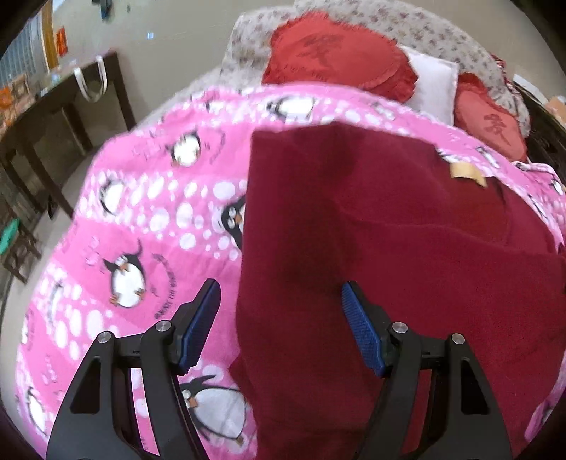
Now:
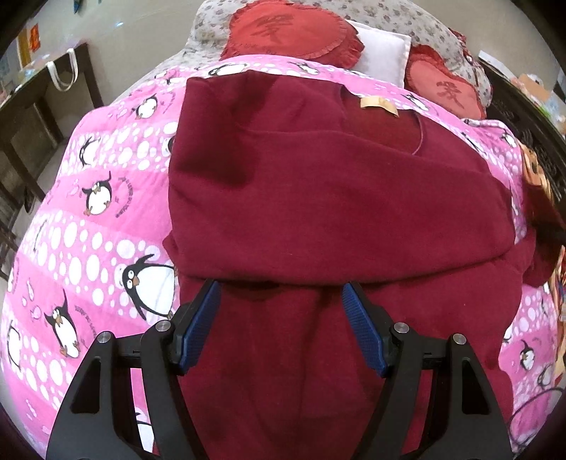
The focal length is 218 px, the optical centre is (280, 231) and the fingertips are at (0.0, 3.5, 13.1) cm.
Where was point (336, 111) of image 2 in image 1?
[432, 184]
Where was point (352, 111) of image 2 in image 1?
[445, 184]
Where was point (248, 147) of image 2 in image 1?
[347, 239]
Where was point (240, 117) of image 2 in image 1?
[328, 188]
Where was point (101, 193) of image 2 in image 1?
[130, 273]
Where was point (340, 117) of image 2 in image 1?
[437, 193]
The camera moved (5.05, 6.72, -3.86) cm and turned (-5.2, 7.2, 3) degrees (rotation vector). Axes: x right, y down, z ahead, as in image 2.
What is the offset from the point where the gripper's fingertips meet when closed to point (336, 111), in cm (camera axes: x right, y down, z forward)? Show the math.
In image 1: (432, 184)
Lens distortion: too large to triangulate
Depth by eye ~ 18.5 cm
Right of the camera ~ 5.5 cm
Down from the camera ~ -11.7 cm
From the fingertips = (right, down, depth) - fingertips = (5.5, -11.7, 18.5) - (0.0, 3.5, 13.1) = (5.5, -15.2, 5.4) cm
If I closed now, would that point be between the fingertips? no
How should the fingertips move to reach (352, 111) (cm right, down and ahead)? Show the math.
In image 1: (445, 184)
Lens distortion: too large to triangulate
Depth by eye ~ 19.8 cm
Right of the camera ~ 7.7 cm
Down from the camera ~ -12.7 cm
From the fingertips = (right, down, depth) - fingertips = (7.7, -12.7, 19.8) - (0.0, 3.5, 13.1) = (7.7, -16.2, 6.7) cm
If I closed now, would that point be between the fingertips? no
